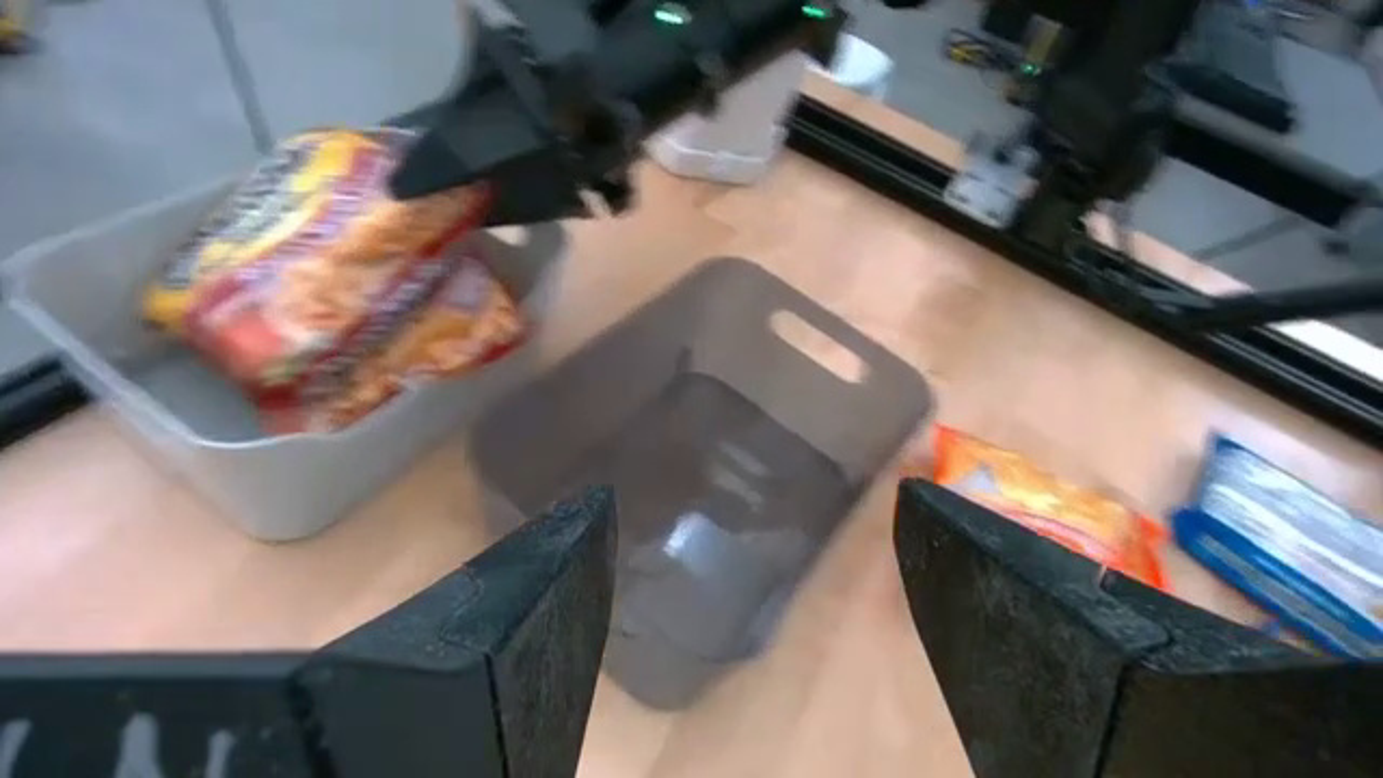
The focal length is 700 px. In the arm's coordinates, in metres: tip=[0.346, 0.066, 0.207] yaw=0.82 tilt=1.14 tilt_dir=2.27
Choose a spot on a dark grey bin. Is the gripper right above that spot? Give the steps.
Dark grey bin: at (724, 487)
Spot straight below the gripper: below the image
Gap right in the image ≈ 0.055 m
Gap up in the image ≈ 0.166 m
Image right, in the arm's axes = (cos(yaw), sin(yaw)) = (cos(0.82), sin(0.82)) = (0.682, 0.731)
Image up, in the arm's axes = (-sin(yaw), cos(yaw)) = (-0.731, 0.682)
Move = gap right × image right + gap up × image up = 0.055 × (0.682, 0.731) + 0.166 × (-0.731, 0.682) = (-0.084, 0.153) m
Goal = tip + move = (0.346, 0.066) + (-0.084, 0.153) = (0.262, 0.219) m
Distance to move = √((-0.084)² + 0.153²) = 0.175 m
Lined up (within 0.02 m)? 0.175 ≥ 0.02, so no
